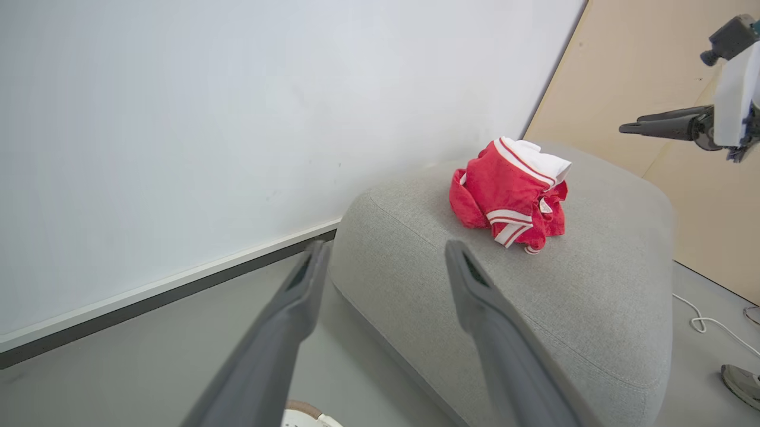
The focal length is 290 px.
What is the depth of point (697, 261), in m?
1.256
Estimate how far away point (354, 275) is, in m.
0.567
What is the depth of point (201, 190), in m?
0.547
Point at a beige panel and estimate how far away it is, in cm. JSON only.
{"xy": [665, 70], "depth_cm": 111.8}
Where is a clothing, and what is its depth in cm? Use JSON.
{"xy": [510, 199], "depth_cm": 39.7}
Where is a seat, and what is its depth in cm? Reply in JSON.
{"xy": [594, 284], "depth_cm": 41.6}
